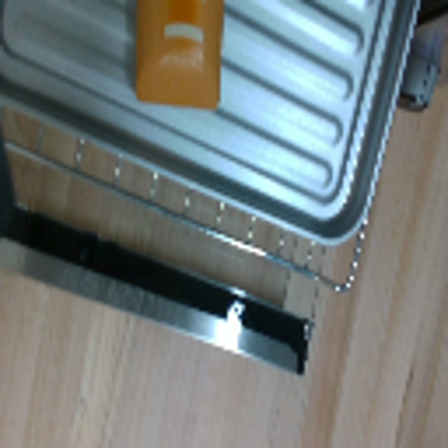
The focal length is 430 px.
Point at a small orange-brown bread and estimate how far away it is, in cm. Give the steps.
Position in the image: (180, 50)
Endpoints: (138, 54), (218, 54)
Size in pixels = 218 - 138 = 80 px
Actual size ≈ 4.4 cm
Distance = focal length * actual size / size in pixels = 430 * 4.4 / 80 = 23.7 cm
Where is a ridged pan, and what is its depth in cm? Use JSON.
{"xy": [264, 131], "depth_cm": 28.3}
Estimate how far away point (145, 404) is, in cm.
36.4
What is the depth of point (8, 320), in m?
0.333
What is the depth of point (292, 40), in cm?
28.1
